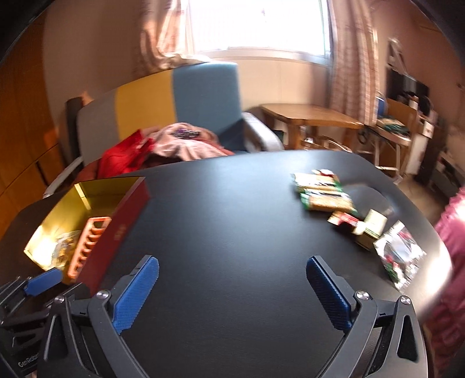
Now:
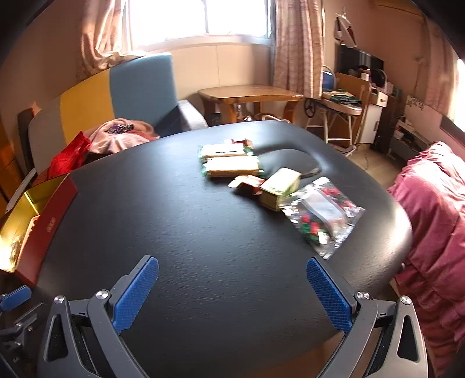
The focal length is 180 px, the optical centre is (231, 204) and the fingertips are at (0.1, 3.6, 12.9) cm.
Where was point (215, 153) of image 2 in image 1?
[311, 184]
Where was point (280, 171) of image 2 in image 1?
[372, 214]
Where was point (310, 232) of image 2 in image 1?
[393, 270]
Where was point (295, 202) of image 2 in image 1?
[384, 244]
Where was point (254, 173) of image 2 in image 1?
[348, 211]
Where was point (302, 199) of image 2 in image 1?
[389, 242]
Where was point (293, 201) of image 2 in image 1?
[383, 243]
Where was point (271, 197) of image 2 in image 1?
[368, 238]
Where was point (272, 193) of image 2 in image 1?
[370, 235]
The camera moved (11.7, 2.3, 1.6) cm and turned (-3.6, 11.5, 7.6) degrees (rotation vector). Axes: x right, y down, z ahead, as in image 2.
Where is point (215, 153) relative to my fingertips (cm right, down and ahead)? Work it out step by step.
Same point in image 1: (311, 184)
Lens distortion: too large to triangulate
Depth ≈ 35.0 cm
Right of the camera ≈ -3.2 cm
Down from the camera ≈ -10.2 cm
Offset = (right, down, depth) - fingertips = (-3.2, -10.2, 35.0) - (0.1, 3.6, 12.9) = (-3.3, -13.8, 22.1) cm
Between the fingers? no
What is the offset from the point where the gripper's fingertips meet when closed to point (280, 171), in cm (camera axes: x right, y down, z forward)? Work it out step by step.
Same point in image 1: (372, 214)
Lens distortion: too large to triangulate
Depth ≈ 27.2 cm
Right of the camera ≈ 7.7 cm
Down from the camera ≈ -5.1 cm
Offset = (right, down, depth) - fingertips = (7.7, -5.1, 27.2) - (0.1, 3.6, 12.9) = (7.6, -8.7, 14.3) cm
Between the fingers? no
